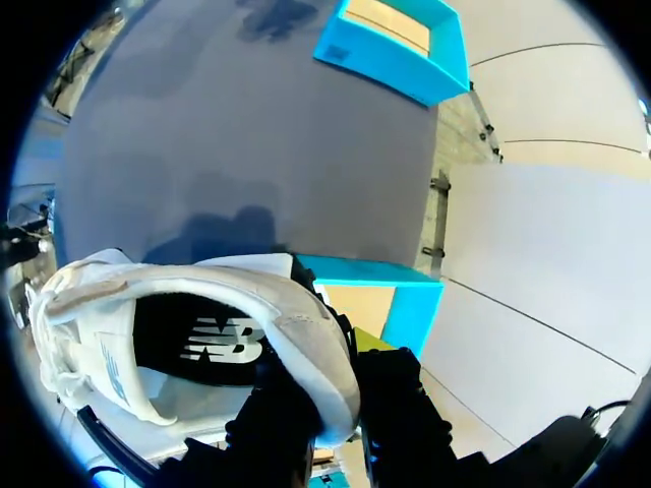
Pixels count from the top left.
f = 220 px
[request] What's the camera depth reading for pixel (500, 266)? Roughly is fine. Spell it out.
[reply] One hundred centimetres
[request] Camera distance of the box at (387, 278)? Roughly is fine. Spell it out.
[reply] Thirty-three centimetres
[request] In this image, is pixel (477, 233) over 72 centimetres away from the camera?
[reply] Yep
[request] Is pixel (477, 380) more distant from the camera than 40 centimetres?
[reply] Yep
